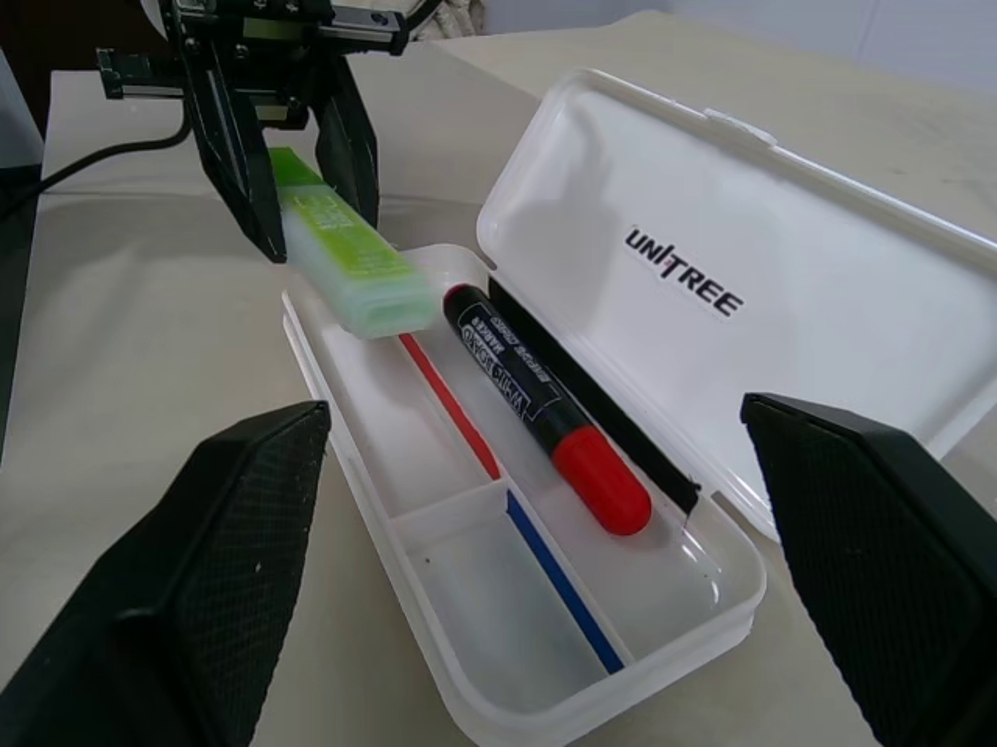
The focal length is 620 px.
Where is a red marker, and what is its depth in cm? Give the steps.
Location: (546, 425)
Edges: (525, 426), (566, 392)
Apparent size = √((566 - 525)² + (426 - 392)²) = 53 px
Real size ≈ 1.3 cm
Distance = focal length × real size / apparent size = 620 × 1.3 / 53 = 15.2 cm
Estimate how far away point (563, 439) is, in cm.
14.8
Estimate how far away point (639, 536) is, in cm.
14.2
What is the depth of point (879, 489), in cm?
6.5
